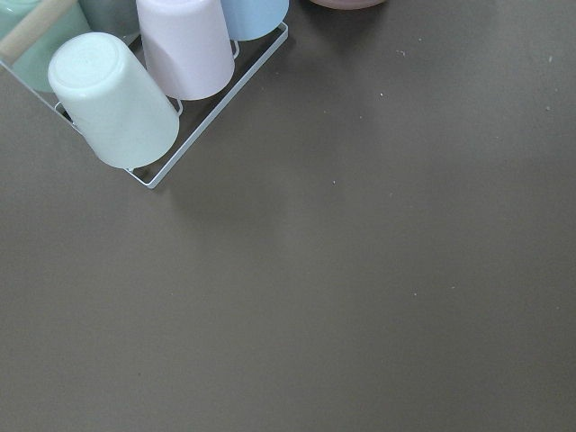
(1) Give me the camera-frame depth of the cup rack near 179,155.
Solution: 43 cm
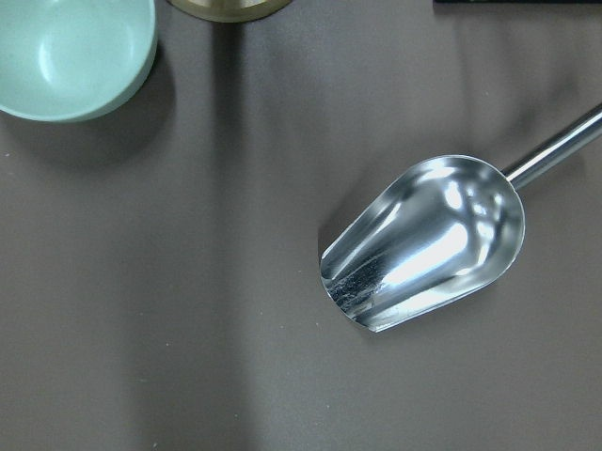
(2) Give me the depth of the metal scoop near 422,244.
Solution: 32 cm
